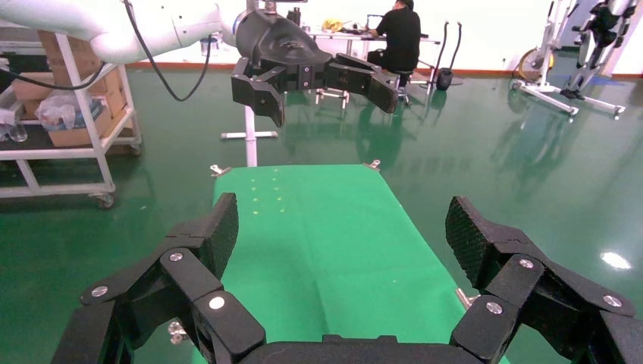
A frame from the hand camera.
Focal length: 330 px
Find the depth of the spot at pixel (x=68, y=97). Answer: 167 cm from the camera.
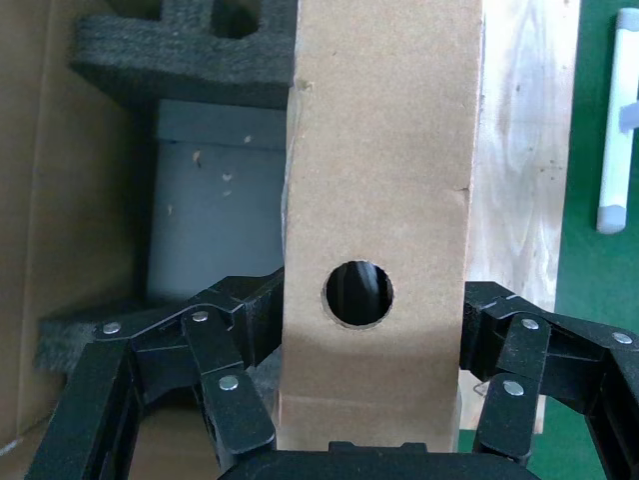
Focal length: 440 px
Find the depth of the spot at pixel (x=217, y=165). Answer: 47 cm from the camera.
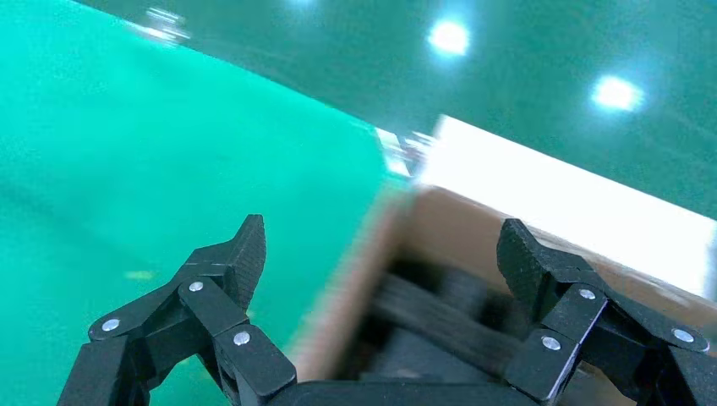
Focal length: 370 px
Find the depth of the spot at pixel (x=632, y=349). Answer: 9 cm from the camera.
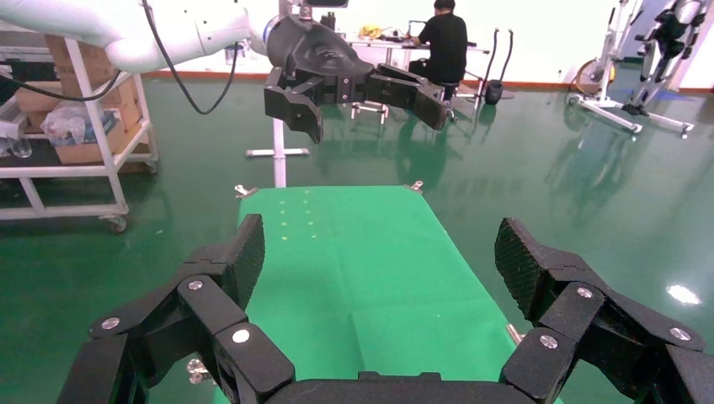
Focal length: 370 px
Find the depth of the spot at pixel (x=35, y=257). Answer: 173 cm from the camera.
